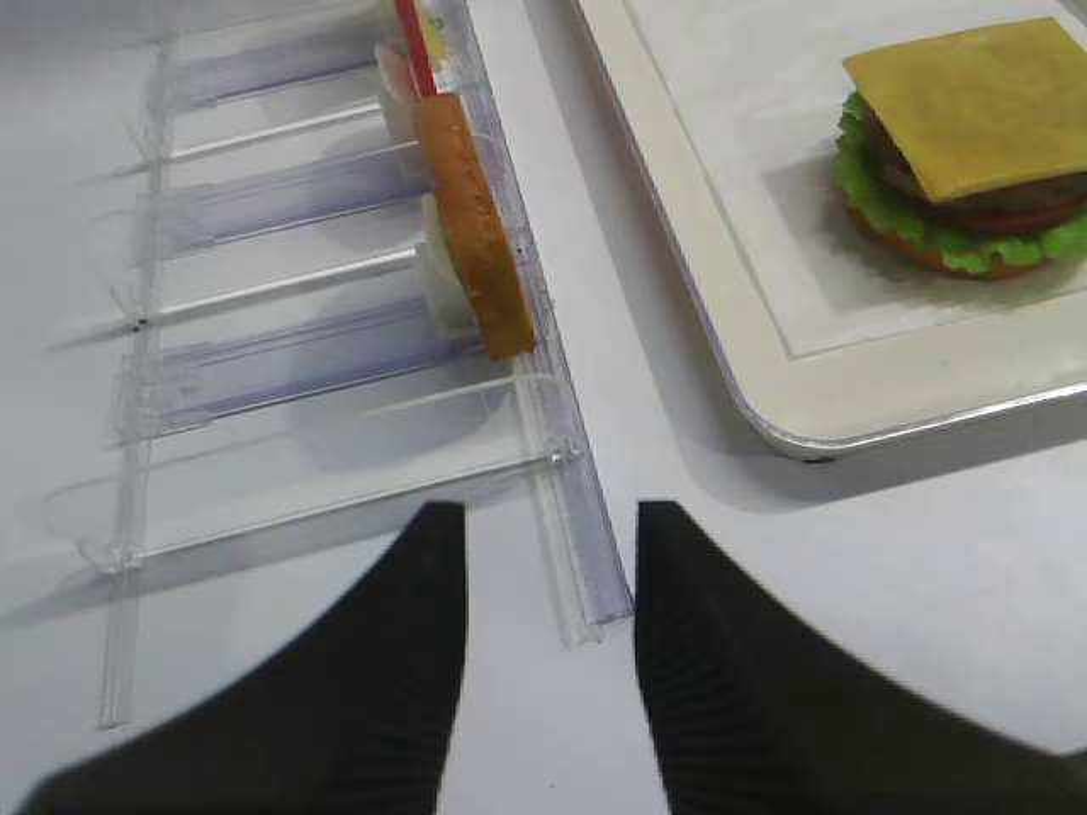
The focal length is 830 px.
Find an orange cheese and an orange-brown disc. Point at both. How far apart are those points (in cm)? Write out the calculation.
Orange cheese: pixel (977, 106), depth ≈ 31.9 cm
Orange-brown disc: pixel (478, 238), depth ≈ 26.5 cm
Gap across the image ≈ 19.5 cm
Depth gap = 31.9 − 26.5 = 5.4 cm
Straight-line distance = √(gap across the image² + depth gap²) = √(19.5² + 5.4²) = 20.2 cm
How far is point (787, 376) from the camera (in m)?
0.319
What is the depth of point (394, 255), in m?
0.381
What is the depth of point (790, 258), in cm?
34.9
